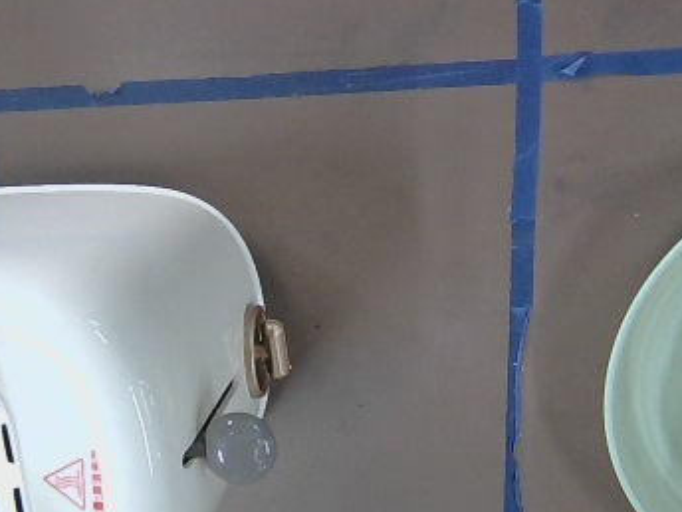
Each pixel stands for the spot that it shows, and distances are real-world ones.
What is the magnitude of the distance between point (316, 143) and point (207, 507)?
0.558ft

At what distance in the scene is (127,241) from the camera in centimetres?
32.3

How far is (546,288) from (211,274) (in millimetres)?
151

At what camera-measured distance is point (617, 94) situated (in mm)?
388

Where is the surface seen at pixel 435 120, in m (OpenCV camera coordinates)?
(0.040, -0.057, 0.398)

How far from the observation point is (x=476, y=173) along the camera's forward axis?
0.40 meters

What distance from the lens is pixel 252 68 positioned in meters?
0.40

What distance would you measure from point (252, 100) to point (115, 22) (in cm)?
6.7

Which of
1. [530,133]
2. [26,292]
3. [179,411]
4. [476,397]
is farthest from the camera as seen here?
[476,397]

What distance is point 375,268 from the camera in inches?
16.36

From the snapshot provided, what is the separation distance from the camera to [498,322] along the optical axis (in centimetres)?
41.6

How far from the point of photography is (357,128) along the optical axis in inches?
15.79

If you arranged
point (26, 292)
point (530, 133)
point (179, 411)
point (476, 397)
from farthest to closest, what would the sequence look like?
point (476, 397), point (530, 133), point (179, 411), point (26, 292)

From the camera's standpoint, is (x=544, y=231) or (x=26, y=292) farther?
(x=544, y=231)

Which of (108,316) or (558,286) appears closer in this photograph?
(108,316)

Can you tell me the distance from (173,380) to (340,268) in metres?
0.14

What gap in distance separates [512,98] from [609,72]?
0.129 feet

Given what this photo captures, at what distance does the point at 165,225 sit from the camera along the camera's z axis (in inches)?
14.12

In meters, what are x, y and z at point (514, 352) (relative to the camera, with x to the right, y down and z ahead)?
(0.079, 0.044, 0.419)

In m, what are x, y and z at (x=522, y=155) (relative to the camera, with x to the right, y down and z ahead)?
(0.076, -0.042, 0.398)

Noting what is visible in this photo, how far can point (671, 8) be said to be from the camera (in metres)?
0.38

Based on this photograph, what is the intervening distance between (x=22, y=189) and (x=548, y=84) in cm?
23.4

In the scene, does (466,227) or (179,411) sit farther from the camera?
(466,227)
